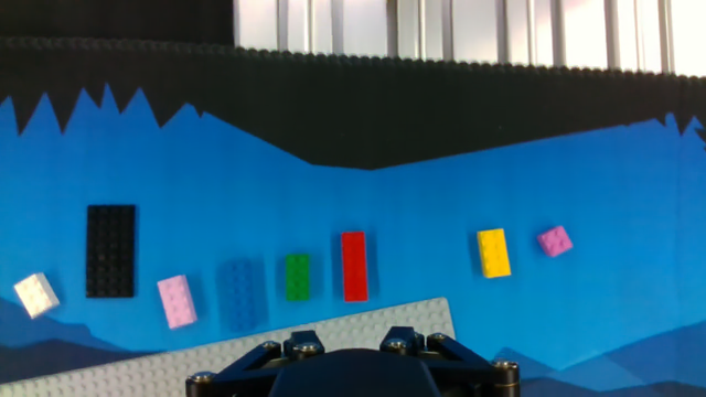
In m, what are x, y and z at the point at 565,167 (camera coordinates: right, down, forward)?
(0.149, -0.028, 0.358)

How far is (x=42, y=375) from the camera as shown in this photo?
343mm

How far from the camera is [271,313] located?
0.348 m

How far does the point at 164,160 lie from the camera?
353 millimetres

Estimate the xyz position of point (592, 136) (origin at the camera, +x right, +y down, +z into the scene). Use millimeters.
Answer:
(169, -50, 359)

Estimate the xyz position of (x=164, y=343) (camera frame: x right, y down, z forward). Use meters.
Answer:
(-0.133, 0.095, 0.345)

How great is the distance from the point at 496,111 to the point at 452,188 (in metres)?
0.064

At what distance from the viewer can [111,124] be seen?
0.354 m

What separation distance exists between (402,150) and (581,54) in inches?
5.87

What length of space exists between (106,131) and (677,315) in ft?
1.392

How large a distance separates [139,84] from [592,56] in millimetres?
327

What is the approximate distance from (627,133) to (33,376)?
1.478 ft

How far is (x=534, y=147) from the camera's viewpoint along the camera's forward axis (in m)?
0.358

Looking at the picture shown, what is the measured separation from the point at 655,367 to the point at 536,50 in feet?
0.789

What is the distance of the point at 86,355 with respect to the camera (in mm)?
344

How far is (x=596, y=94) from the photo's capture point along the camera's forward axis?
36.1 centimetres

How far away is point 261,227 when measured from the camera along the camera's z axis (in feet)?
1.153

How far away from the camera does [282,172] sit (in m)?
0.354
